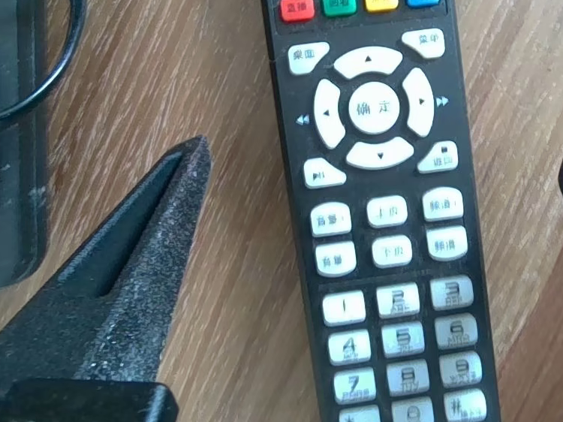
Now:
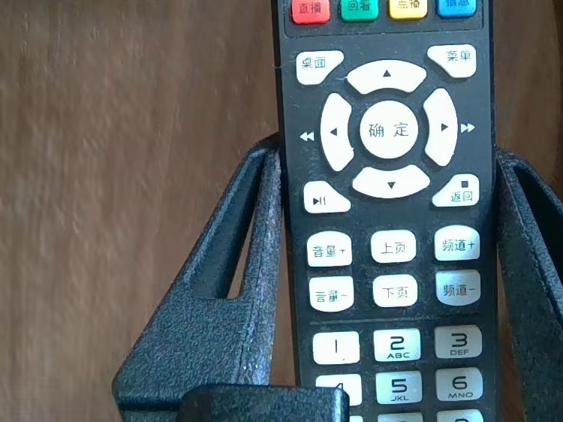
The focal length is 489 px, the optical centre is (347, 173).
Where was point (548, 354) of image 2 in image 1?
on the gripper
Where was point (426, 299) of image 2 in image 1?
moved
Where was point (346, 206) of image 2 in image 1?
moved
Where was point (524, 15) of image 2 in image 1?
out of view
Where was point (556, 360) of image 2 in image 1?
on the gripper
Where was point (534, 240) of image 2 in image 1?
on the gripper
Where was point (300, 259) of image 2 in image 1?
on the gripper
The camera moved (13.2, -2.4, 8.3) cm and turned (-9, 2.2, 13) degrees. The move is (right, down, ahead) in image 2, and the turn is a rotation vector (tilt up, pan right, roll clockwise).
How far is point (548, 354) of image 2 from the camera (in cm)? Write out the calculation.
Match in image 1: it moves with the camera, so can't triangulate
Estimated depth ≈ 7.6 cm
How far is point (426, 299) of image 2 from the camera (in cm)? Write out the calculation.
Match in image 1: it moved, so can't triangulate
Estimated depth ≈ 10.7 cm
